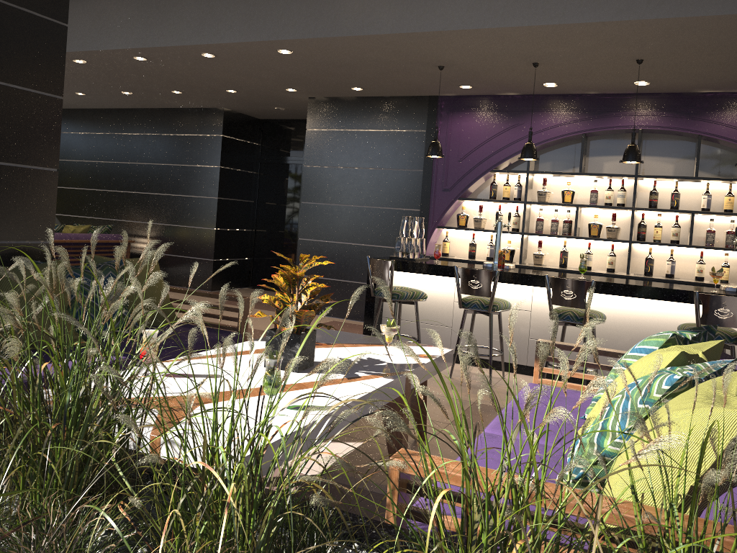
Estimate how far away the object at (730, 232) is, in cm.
630.0
